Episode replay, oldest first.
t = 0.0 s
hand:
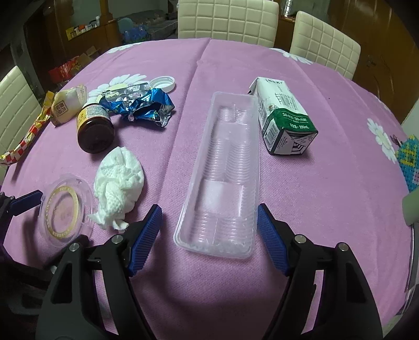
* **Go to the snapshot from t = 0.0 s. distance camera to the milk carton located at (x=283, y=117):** 13.4cm.
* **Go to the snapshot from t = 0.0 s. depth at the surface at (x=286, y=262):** 6.1cm.
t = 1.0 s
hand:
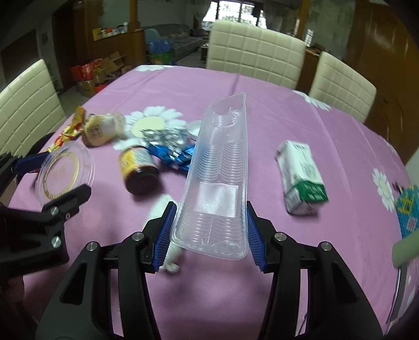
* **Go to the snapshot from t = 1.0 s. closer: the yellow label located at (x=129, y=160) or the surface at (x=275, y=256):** The surface at (x=275, y=256).
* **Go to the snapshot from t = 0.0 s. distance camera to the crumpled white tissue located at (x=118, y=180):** 11.2cm.
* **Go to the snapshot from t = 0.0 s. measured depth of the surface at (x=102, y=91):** 22.2cm.
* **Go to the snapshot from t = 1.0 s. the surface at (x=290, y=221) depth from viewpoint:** 18.0cm.
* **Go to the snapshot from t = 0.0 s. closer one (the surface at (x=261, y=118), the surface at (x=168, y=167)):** The surface at (x=168, y=167).
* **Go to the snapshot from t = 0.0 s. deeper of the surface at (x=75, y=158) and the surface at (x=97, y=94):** The surface at (x=97, y=94).
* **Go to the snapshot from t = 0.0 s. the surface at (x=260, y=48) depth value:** 37.3cm.
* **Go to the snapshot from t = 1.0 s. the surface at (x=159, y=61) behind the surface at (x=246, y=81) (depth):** 159.1cm.
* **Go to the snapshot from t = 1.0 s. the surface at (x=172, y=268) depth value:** 12.3cm.
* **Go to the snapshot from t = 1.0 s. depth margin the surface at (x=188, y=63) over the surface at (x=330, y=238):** 255.0cm.
